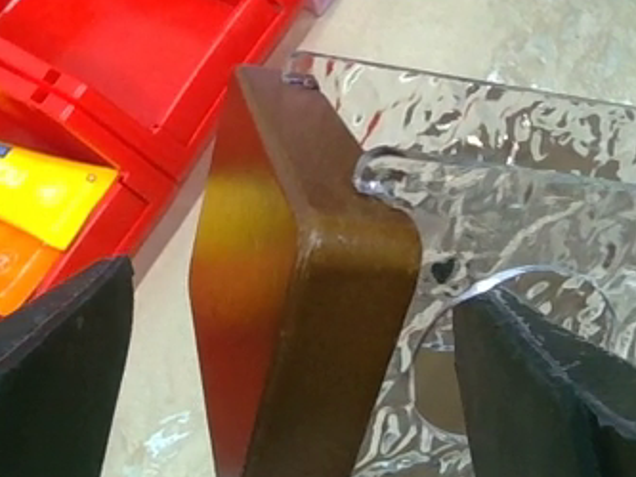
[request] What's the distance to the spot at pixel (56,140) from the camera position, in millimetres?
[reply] about 368mm
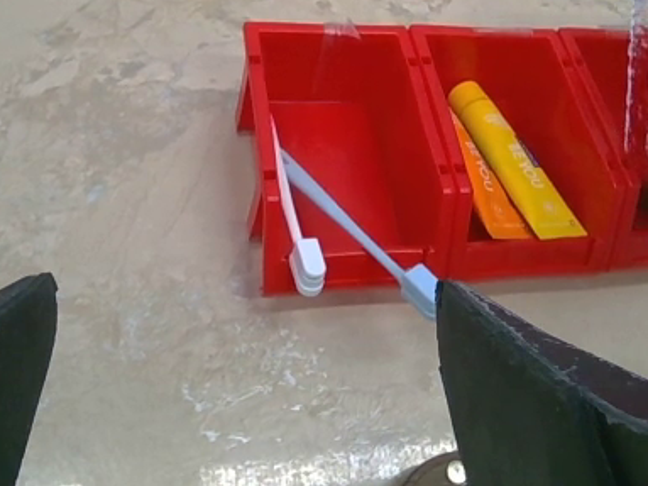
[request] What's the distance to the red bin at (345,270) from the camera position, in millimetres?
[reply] about 418mm
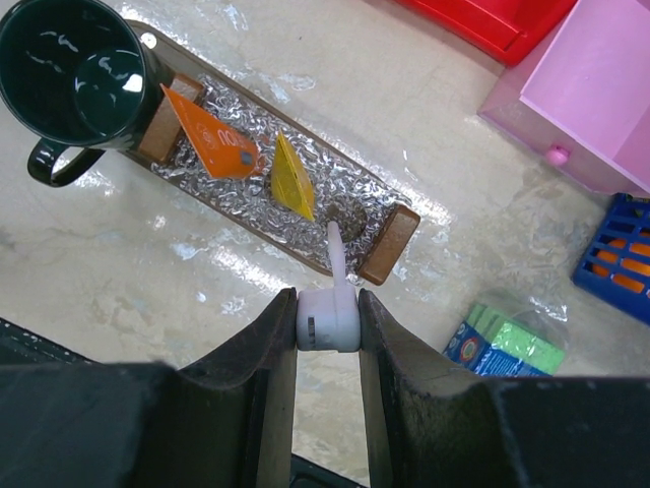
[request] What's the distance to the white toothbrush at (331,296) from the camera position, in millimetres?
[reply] about 138mm
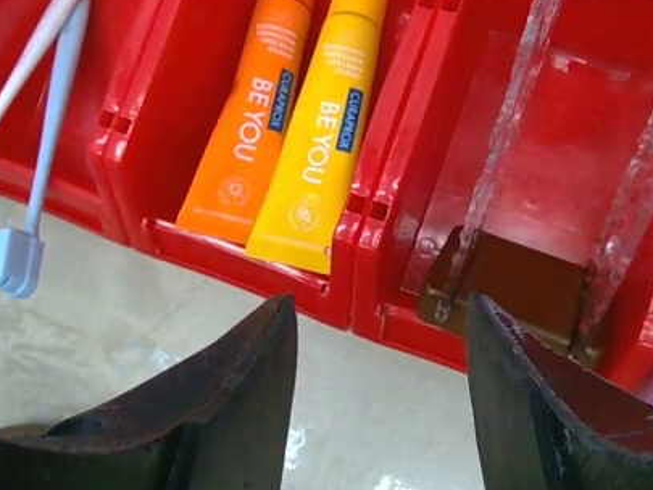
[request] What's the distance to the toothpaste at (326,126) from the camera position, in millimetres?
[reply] about 303mm
